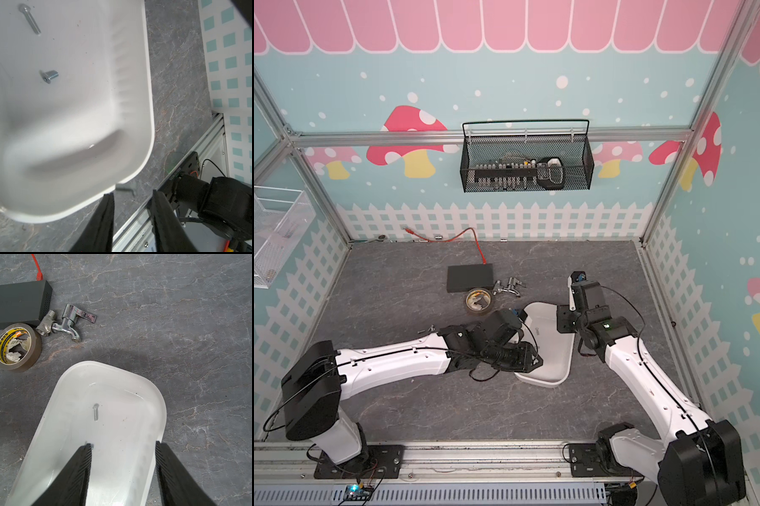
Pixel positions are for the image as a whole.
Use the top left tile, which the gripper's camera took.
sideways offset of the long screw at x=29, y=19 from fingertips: Left by 4.1in
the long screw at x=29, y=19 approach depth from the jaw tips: 4.4in
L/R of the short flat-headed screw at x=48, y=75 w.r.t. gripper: Left
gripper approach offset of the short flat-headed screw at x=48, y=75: 4.0in
